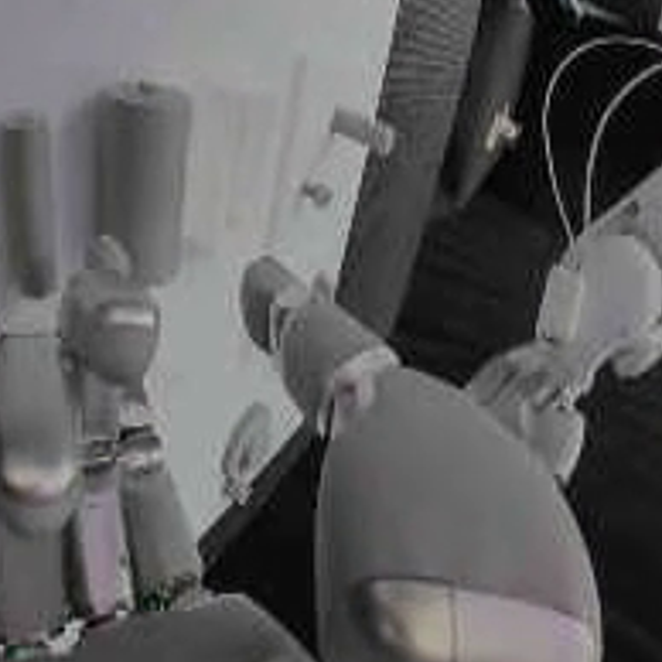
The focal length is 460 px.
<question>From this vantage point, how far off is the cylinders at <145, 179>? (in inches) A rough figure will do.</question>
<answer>That's 6in.</answer>
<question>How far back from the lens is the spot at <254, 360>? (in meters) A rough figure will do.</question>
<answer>Depth: 0.35m.</answer>
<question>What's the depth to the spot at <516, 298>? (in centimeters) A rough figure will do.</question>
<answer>187cm or so.</answer>
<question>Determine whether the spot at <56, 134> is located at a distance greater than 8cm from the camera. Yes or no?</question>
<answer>Yes.</answer>
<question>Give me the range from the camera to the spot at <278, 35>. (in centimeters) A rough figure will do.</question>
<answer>That's 23cm.</answer>
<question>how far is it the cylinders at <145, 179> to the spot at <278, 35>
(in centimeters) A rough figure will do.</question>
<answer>I get 12cm.</answer>
